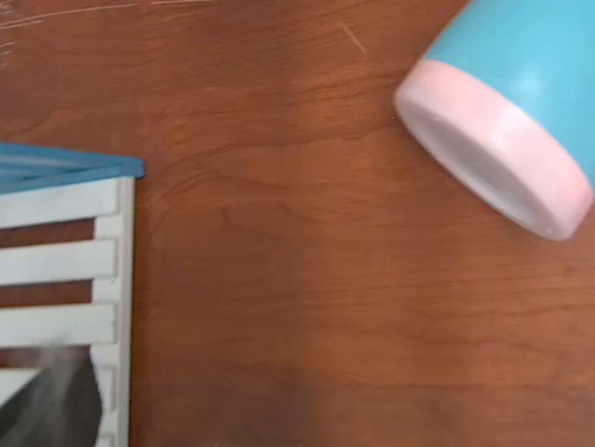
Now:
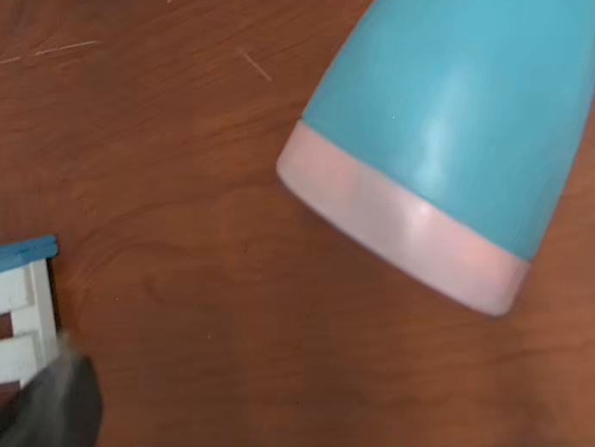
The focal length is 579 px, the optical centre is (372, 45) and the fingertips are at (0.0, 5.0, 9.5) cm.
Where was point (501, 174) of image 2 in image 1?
[587, 114]
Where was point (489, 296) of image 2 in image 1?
[565, 209]
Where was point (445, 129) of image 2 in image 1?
[548, 72]
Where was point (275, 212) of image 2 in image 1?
[353, 163]
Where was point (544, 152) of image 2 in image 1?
out of view
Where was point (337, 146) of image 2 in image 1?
[462, 71]
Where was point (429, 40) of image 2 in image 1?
[536, 11]
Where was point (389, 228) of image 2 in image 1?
[500, 136]
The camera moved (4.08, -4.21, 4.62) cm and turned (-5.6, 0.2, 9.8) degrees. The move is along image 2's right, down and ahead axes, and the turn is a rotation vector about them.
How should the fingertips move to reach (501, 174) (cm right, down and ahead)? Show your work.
Same point in image 1: (587, 114)
Lens distortion: small
Without the rotation = (587, 114) rotated by (5.6, -0.2, -9.8) degrees = (588, 20)
Shift in y = 20 - 174 = -154 px
Pixels from centre = 20 - 45 = -25 px
Depth = (focal length * move down - pixels from centre * move ahead) / shift = (579 * (-4.21) - (-25) * 4.62) / (-154) = (-2437.59 - (-115.5)) / (-154) = -2322.09 / (-154) = 15.1 cm
Right of the camera ≈ 3.4 cm
Down from the camera ≈ 3.1 cm
Offset = (right, down, depth) - fingertips = (3.4, 3.1, 15.1) - (0.0, 5.0, 9.5) = (3.4, -1.9, 5.6) cm
Is that point where the fingertips would close? no
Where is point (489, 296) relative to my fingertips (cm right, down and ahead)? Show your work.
Same point in image 1: (565, 209)
Lens distortion: small
Without the rotation = (565, 209) rotated by (5.6, -0.2, -9.8) degrees = (579, 115)
Shift in y = 115 - 296 = -181 px
Pixels from centre = 115 - 45 = 70 px
Depth = (focal length * move down - pixels from centre * move ahead) / shift = (579 * (-4.21) - 70 * 4.62) / (-181) = (-2437.59 - 323.4) / (-181) = -2760.99 / (-181) = 15.3 cm
Right of the camera ≈ 3.1 cm
Down from the camera ≈ 6.2 cm
Offset = (right, down, depth) - fingertips = (3.1, 6.2, 15.3) - (0.0, 5.0, 9.5) = (3.1, 1.2, 5.8) cm
Is that point where the fingertips would close? no
